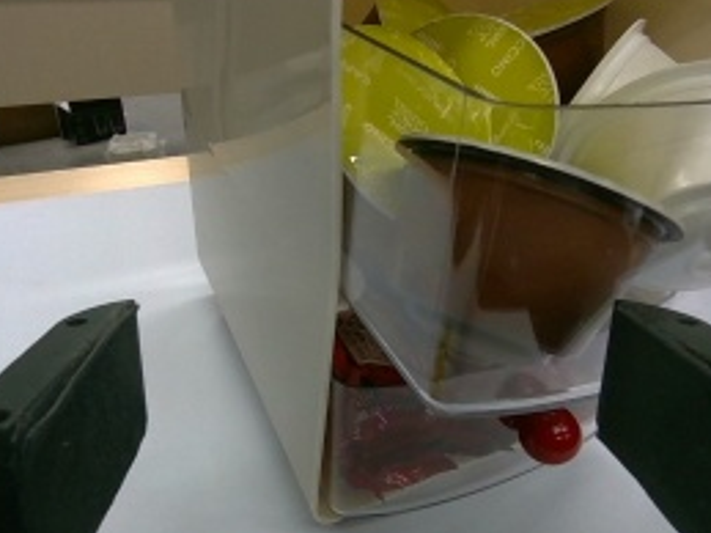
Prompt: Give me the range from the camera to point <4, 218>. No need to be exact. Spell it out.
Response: Thirty-six centimetres

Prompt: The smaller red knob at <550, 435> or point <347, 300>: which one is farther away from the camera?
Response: The smaller red knob at <550, 435>

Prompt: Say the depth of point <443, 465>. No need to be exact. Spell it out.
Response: Nineteen centimetres

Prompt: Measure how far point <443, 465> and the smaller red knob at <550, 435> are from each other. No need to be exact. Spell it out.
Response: Four centimetres

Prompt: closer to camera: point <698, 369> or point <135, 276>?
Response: Point <698, 369>

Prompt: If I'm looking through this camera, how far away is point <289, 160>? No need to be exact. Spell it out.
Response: Twelve centimetres

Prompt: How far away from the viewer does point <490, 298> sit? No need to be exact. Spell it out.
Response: Ten centimetres

